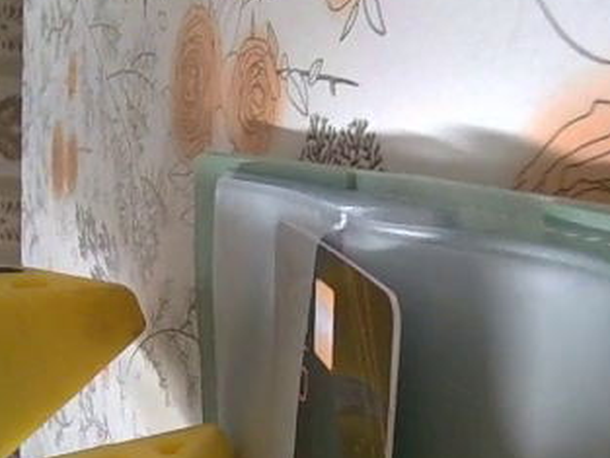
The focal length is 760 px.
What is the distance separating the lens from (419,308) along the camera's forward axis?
100mm

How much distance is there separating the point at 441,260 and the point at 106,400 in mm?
235

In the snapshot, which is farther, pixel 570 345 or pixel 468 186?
pixel 468 186

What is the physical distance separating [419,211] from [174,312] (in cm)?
13.0

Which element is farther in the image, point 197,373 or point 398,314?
point 197,373

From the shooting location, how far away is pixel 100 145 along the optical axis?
0.308 metres

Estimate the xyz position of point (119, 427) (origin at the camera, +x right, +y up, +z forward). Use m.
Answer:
(-0.068, -0.074, 0.281)

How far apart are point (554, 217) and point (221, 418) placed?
9.6 cm

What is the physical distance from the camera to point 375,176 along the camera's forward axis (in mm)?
119

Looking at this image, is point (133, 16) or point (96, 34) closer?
point (133, 16)

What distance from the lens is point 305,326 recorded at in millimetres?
125

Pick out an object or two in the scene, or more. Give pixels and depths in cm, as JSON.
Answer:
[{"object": "thin black rectangular credit card", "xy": [351, 412], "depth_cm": 10.7}]

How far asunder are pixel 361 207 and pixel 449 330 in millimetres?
28

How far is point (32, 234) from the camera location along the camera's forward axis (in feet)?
1.597

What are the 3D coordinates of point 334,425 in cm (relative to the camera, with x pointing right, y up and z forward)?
(0.4, -3.0, 11.3)

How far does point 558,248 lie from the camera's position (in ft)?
0.259

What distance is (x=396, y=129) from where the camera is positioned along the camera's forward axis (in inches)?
4.63

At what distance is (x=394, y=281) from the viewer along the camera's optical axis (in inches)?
4.17
